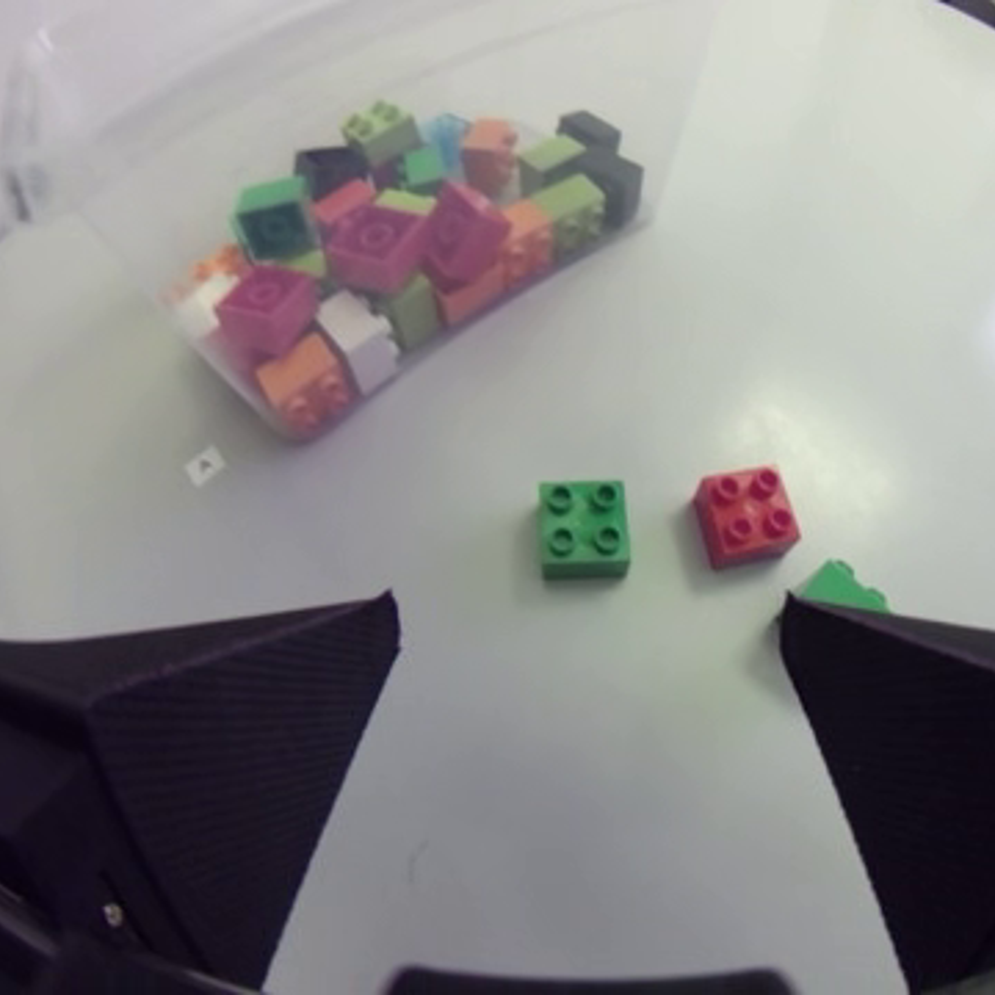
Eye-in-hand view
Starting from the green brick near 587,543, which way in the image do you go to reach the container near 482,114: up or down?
Up
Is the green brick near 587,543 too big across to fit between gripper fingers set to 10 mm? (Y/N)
Y
